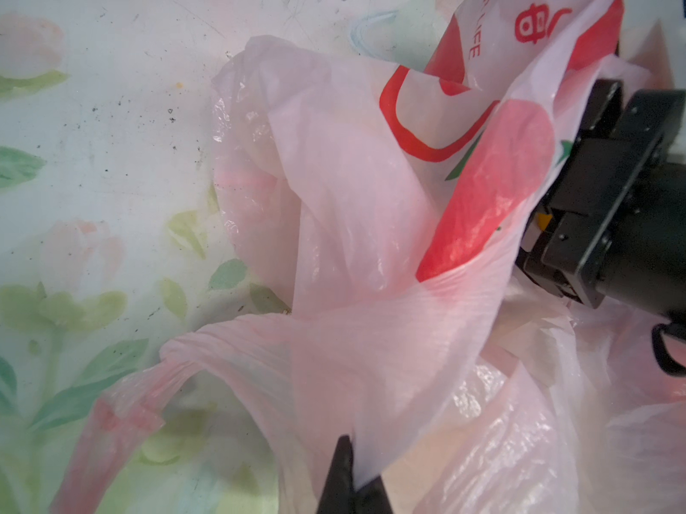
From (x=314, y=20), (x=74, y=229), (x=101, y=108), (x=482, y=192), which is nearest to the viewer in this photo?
(x=482, y=192)

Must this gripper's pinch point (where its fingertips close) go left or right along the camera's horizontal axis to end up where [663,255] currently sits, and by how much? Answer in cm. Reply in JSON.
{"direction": "right", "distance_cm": 10.1}

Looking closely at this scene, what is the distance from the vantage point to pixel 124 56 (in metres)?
0.205

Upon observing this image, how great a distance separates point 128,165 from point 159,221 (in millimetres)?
38

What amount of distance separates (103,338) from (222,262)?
0.070 metres

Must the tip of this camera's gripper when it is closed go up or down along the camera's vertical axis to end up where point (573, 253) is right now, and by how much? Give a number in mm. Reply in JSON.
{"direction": "up", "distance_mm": 59}

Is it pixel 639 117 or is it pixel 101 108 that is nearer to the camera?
pixel 639 117

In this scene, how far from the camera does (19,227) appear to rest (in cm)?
16.0

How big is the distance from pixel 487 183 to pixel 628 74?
77mm

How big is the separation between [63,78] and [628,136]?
293mm

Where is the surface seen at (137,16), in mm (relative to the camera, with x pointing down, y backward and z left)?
(-155, -217, 141)

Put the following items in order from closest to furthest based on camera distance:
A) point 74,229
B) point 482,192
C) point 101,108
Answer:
point 482,192
point 74,229
point 101,108

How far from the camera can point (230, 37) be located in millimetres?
234

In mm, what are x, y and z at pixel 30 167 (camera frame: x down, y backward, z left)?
(-47, -170, 174)

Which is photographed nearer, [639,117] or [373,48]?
[639,117]

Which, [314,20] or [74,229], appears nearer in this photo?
[74,229]

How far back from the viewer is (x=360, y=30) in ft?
0.906

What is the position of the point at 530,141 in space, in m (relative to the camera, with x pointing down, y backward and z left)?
(-0.034, -0.093, -0.061)

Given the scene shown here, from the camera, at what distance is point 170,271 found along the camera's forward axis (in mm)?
174

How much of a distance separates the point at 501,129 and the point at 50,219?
0.225 metres

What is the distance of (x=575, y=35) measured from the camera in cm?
10.7

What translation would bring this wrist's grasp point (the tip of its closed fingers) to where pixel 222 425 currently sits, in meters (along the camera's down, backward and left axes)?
(0.031, -0.068, 0.070)

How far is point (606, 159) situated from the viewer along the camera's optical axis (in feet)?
0.343

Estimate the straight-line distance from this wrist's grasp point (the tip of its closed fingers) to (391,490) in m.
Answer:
0.112

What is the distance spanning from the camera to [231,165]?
202 mm

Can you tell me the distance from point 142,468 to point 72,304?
89 mm

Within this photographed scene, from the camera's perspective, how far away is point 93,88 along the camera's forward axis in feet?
0.634
